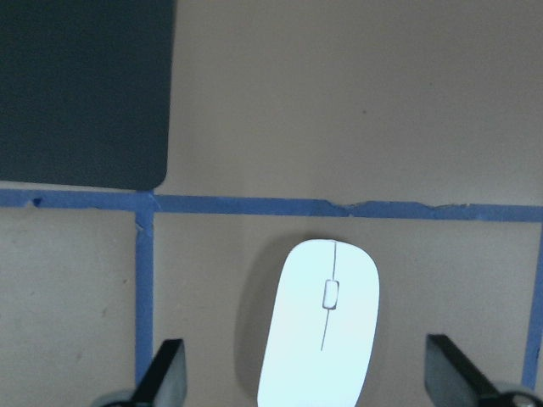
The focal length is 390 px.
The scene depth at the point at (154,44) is 20.7 cm.
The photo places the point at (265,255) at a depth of 22.7 cm.
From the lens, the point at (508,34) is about 21.7 cm away.
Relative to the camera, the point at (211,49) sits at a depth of 20.9 cm.
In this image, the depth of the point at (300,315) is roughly 21.0 cm.
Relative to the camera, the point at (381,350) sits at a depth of 24.0 cm.
